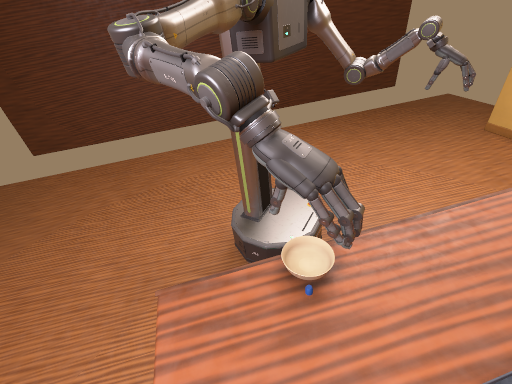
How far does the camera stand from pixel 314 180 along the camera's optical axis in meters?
0.34

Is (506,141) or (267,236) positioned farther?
(506,141)

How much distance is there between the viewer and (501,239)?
26.22 inches

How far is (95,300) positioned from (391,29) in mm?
5015

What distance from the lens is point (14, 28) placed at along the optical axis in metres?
2.84

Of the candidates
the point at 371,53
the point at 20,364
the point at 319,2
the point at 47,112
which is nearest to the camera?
the point at 319,2

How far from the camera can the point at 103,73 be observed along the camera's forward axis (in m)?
3.27

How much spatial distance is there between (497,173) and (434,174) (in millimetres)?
484

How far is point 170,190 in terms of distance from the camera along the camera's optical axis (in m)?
2.48

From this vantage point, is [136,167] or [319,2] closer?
[319,2]

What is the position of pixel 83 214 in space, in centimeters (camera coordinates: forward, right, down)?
(230.6, -155.6, 20.3)

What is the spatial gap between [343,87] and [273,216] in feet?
11.50

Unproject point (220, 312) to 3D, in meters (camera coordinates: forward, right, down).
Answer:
(0.582, -0.081, 0.274)

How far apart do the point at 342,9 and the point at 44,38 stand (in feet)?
12.49

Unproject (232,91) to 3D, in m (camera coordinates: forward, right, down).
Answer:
(0.324, -0.030, -0.127)

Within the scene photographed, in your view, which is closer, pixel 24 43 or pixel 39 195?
pixel 39 195

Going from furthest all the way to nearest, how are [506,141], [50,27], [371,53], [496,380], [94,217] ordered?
[371,53], [50,27], [506,141], [94,217], [496,380]

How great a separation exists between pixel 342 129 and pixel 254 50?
254.5 centimetres

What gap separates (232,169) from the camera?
2.69m

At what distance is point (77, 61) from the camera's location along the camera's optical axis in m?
3.14

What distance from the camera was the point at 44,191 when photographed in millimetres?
2727

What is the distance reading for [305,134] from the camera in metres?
3.23

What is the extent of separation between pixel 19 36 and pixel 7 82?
573 mm
